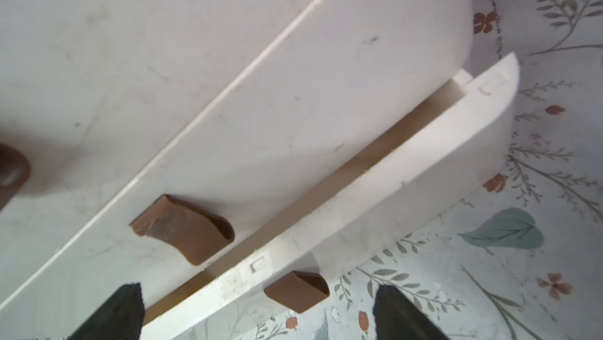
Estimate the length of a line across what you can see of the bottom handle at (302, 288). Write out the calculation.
Actual size ≈ 2.7 cm
Edges: (279, 303), (321, 277)
Apparent size = √((321 - 279)² + (303 - 277)²) = 49 px
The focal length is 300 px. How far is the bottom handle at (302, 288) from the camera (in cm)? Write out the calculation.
Distance = focal length × actual size / apparent size = 300 × 2.7 / 49 = 16.5 cm
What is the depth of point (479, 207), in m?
0.16
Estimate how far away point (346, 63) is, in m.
0.09
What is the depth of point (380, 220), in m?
0.14
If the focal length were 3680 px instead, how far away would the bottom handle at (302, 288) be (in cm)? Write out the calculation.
Distance = focal length × actual size / apparent size = 3680 × 2.7 / 49 = 202.8 cm
